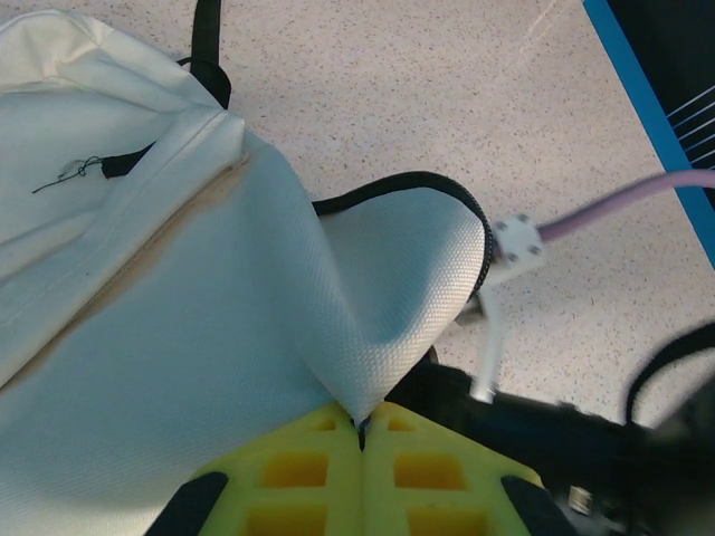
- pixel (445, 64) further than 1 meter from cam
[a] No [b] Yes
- [a] No
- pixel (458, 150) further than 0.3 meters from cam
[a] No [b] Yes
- [b] Yes
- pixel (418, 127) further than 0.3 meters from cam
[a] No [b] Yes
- [b] Yes
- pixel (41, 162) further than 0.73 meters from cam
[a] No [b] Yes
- [a] No
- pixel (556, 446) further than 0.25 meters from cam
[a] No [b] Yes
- [a] No
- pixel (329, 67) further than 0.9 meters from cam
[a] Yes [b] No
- [b] No
